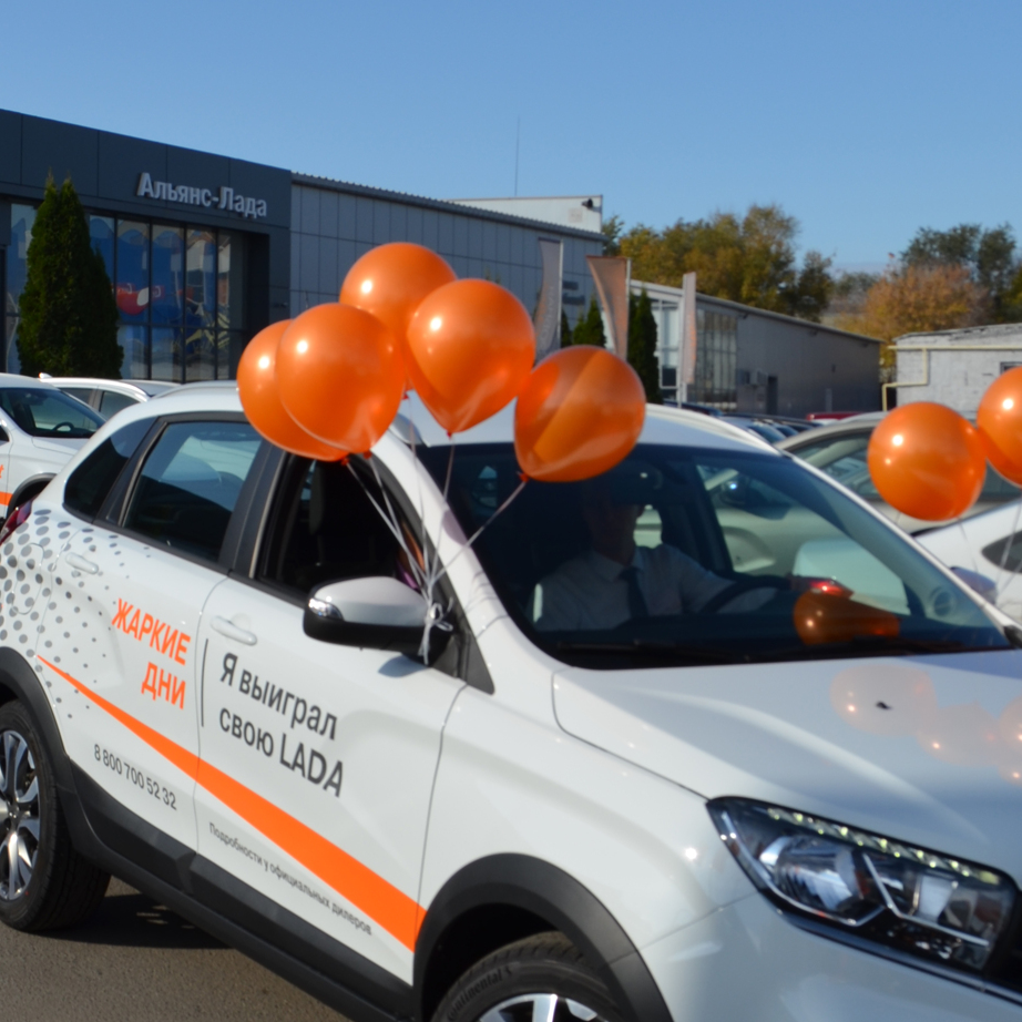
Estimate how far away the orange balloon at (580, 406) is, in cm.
367.0
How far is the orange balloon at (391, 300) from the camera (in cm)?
399.0
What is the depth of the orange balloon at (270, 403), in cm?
377.5
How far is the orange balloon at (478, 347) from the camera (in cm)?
362.1
